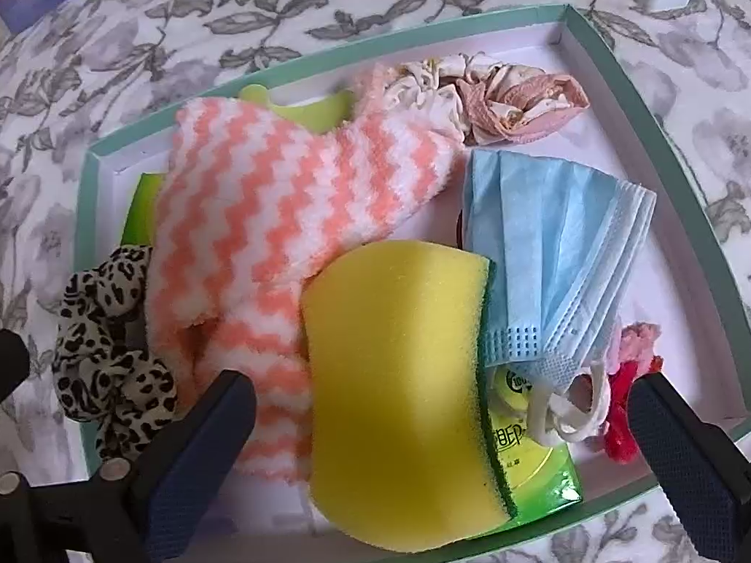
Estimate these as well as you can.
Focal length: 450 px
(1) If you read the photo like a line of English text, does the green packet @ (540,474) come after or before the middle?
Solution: after
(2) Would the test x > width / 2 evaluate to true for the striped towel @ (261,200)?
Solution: no
